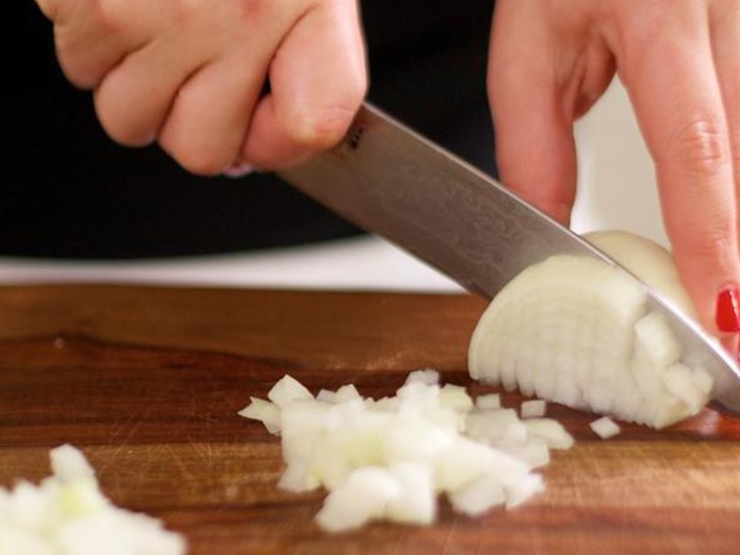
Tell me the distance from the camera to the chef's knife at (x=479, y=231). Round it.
Roughly 64 cm
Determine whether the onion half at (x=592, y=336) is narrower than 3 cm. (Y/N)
N
